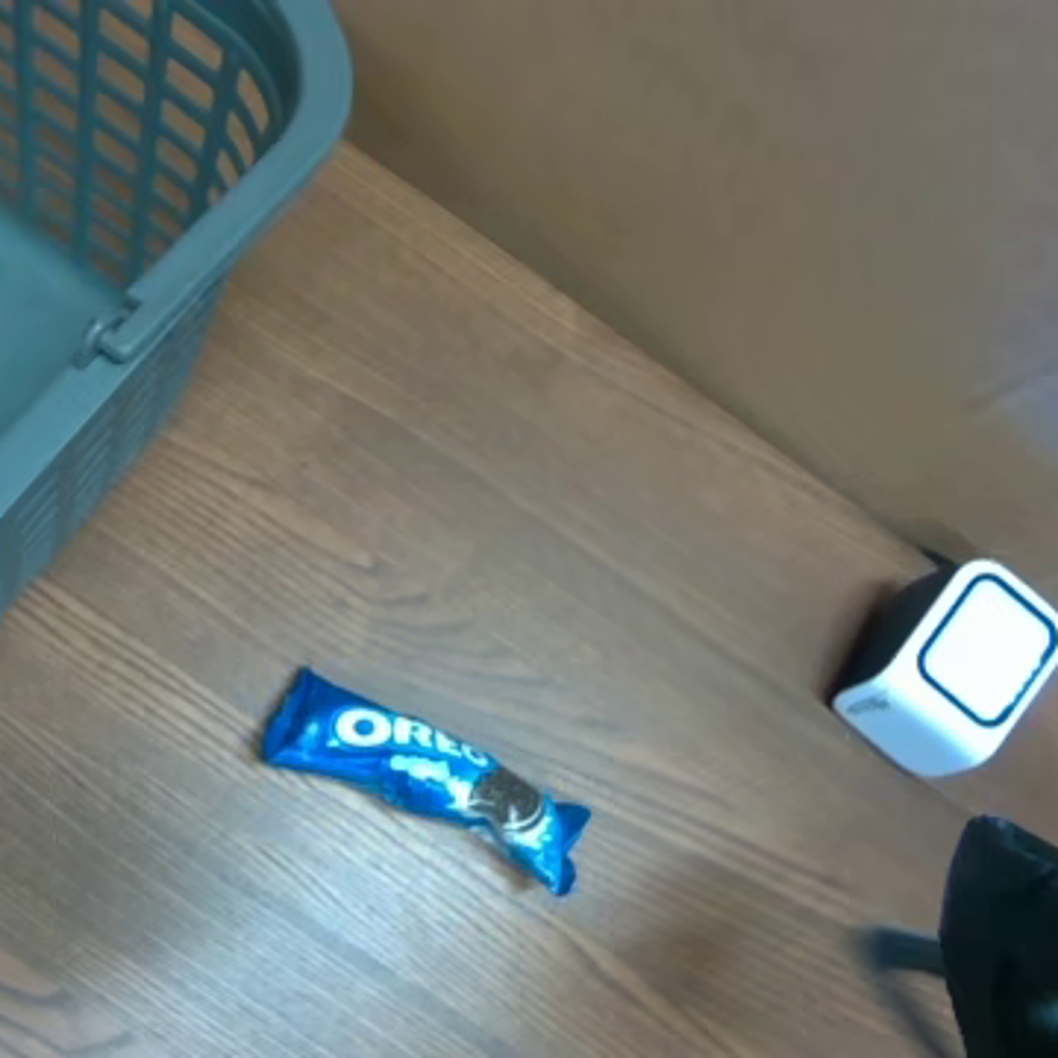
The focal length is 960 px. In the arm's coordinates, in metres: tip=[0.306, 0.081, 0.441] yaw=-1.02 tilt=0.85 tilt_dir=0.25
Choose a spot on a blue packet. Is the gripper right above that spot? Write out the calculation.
Blue packet: pixel (345, 739)
Spot straight below the gripper: (154, 871)
Error right in the picture: about 0.090 m
Error up in the picture: about 0.069 m
Picture right, in the arm's axes = (cos(yaw), sin(yaw)) = (cos(-1.02), sin(-1.02)) = (0.523, -0.852)
Picture up, in the arm's axes = (-sin(yaw), cos(yaw)) = (0.852, 0.523)
Move = error right * picture right + error up * picture up = 0.090 * (0.523, -0.852) + 0.069 * (0.852, 0.523) = (0.106, -0.041) m
New position = tip + move = (0.306, 0.081) + (0.106, -0.041) = (0.412, 0.040) m
Length of the move = sqrt(0.106^2 + (-0.041)^2) = 0.114 m
Lined up (within 0.02 m)? 0.114 >= 0.02, so no
